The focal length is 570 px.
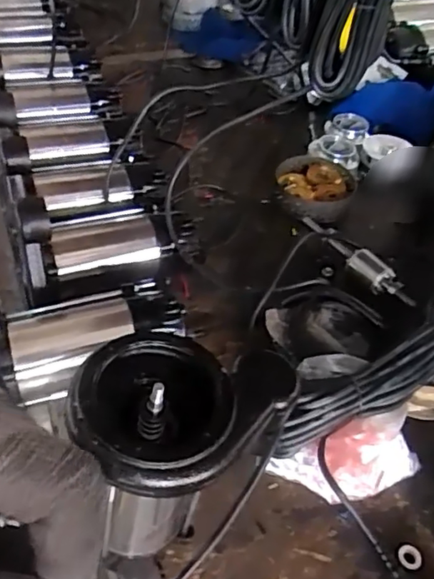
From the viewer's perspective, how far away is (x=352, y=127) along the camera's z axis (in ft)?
3.48

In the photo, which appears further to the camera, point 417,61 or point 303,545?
point 417,61

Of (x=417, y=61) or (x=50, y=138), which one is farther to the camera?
(x=417, y=61)

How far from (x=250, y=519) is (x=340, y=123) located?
0.76 m

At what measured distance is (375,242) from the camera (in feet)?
2.87

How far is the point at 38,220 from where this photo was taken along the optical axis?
65.1 centimetres

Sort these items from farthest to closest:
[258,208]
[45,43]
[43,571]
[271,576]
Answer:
[45,43] > [258,208] > [271,576] > [43,571]

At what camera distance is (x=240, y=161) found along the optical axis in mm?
1003

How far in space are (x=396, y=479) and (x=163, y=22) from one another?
120.3cm

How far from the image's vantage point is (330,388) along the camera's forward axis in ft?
1.97

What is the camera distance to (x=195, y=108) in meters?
1.06

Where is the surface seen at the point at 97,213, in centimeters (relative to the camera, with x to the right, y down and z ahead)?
(-16.5, -10.6, 78.2)

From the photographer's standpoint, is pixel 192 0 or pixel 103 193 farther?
pixel 192 0

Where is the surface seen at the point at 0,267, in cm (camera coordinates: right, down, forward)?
(-30.1, -3.2, 79.0)

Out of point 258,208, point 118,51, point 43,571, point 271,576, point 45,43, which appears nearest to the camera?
point 43,571

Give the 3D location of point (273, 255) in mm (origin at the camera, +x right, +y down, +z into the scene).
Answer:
(85, -52, 857)

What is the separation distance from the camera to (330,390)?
23.44 inches

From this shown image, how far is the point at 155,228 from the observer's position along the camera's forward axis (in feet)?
2.48

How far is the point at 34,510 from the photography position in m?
0.18

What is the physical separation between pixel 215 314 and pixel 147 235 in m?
0.14

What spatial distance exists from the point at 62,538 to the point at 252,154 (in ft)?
2.98

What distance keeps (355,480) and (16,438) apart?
0.47 metres

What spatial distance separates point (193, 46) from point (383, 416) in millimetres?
976
